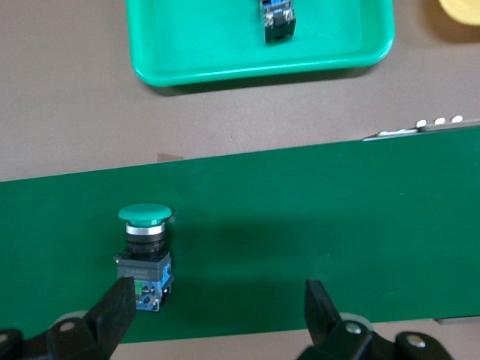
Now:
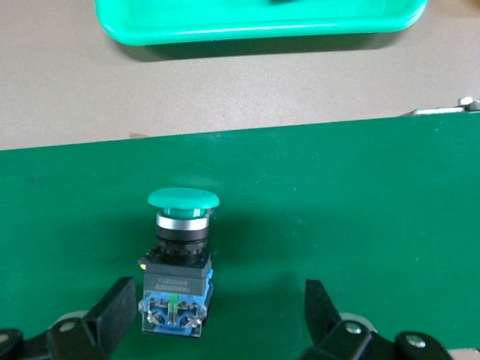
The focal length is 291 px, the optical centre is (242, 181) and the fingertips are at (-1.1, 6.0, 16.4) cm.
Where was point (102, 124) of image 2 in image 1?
[136, 147]
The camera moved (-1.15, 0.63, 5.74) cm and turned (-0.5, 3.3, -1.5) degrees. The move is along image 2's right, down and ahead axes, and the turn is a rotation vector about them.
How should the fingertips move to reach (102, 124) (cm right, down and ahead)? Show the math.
In image 1: (136, 147)
Lens distortion: small
Without the rotation = (136, 147) rotated by (0.5, -3.3, 1.5) degrees = (117, 141)
Parallax in y = 141 - 124 = 17 px
Pixels from centre = 141 - 181 = -40 px
Depth = (focal length * move down - pixels from centre * move ahead) / parallax = (291 * 0.63 - (-40) * 5.74) / 17 = (183.33 - (-229.6)) / 17 = 412.93 / 17 = 24.3 cm
Right of the camera = (x - centre x) * depth / focal length = (102 - 242) * 24.3 / 291 = -11.7 cm
Down from the camera = (y - centre y) * depth / focal length = (124 - 181) * 24.3 / 291 = -4.8 cm
From the fingertips = (right, down, depth) - fingertips = (-11.7, -4.8, 24.3) - (-1.1, 6.0, 16.4) = (-10.6, -10.8, 7.9) cm
Would closing now pinch that exact spot? no
